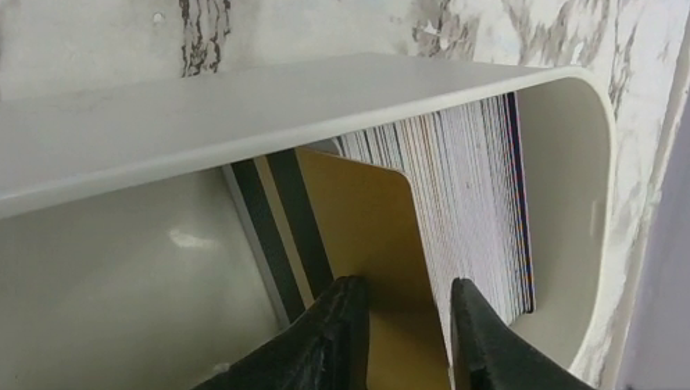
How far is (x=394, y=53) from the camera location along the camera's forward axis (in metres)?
0.214

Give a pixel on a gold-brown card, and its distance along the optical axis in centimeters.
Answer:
(372,231), 13.1 centimeters

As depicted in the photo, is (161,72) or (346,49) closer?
(161,72)

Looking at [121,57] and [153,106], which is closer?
[153,106]

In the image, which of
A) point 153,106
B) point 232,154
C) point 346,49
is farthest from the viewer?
point 346,49

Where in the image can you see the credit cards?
[481,189]

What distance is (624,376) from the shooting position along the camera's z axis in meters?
0.432

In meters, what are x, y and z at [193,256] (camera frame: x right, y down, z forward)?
(-0.043, 0.018, 0.182)

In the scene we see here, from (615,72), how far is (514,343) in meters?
0.271

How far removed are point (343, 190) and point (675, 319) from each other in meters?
0.374

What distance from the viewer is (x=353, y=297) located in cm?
12.8

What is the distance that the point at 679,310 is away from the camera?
15.88 inches

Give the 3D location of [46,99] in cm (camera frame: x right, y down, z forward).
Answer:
(-6.5, -2.1, 14.4)

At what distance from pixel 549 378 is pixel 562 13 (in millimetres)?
235

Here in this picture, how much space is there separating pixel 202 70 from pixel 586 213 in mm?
119

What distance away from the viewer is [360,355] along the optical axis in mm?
129

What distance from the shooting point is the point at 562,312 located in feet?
0.625

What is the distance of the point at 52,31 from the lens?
14.7 cm

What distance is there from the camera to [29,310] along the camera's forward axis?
6.19 inches
